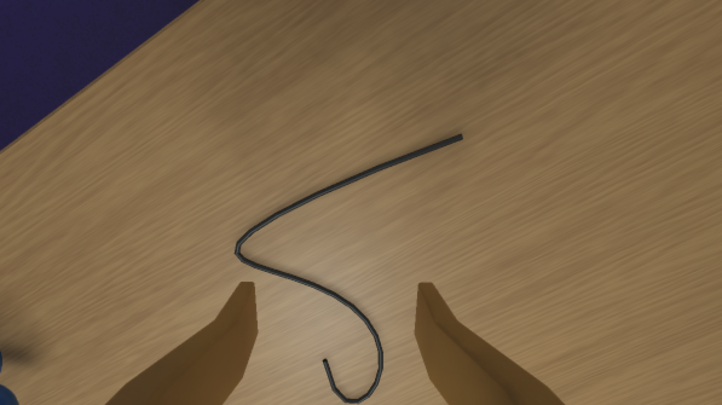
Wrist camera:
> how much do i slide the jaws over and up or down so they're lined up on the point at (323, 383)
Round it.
left by 1 cm, then down by 10 cm
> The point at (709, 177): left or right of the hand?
right
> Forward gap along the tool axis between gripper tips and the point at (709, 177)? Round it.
7 cm
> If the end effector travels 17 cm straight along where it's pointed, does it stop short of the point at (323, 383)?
nope
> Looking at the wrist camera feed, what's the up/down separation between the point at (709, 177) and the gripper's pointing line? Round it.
up by 4 cm
